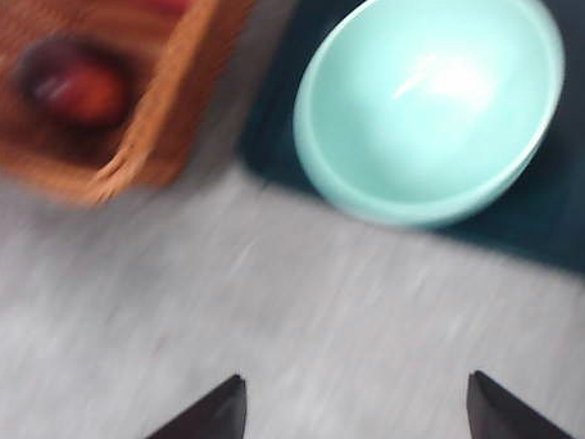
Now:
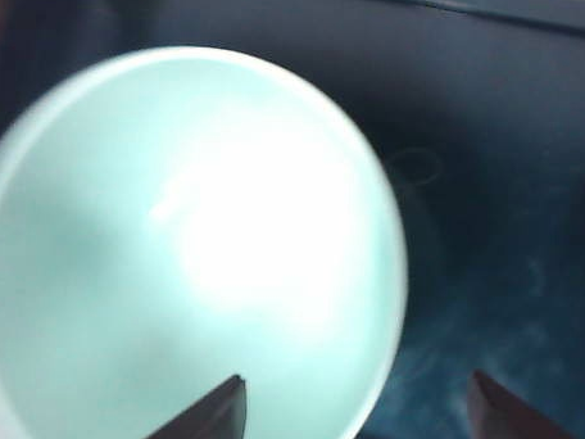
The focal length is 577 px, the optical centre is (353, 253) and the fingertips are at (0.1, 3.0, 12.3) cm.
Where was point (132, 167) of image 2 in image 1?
[383, 62]
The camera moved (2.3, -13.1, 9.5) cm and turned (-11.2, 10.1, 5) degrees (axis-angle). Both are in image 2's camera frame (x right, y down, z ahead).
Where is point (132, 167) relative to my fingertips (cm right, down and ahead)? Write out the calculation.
In image 1: (383, 62)
Lens distortion: small
With the camera's turn undone = (383, 62) rotated by (11.2, -10.1, -5) degrees = (255, -74)
Parallax in y = -74 − 167 = -241 px
Pixels from centre = -74 − 253 = -327 px
Depth = (focal length × move down − pixels from centre × move ahead) / parallax = (577 × (-13.1) − (-327) × 9.5) / (-241) = (-7558.7 − (-3106.5)) / (-241) = -4452.2 / (-241) = 18.5 cm
Right of the camera = (x − centre x) × depth / focal length = (132 − 353) × 18.5 / 577 = -7.1 cm
Down from the camera = (y − centre y) × depth / focal length = (167 − 253) × 18.5 / 577 = -2.8 cm
From the fingertips = (right, down, depth) − fingertips = (-7.1, -2.8, 18.5) − (0.1, 3.0, 12.3) = (-7.2, -5.8, 6.2) cm
Between the fingers? no
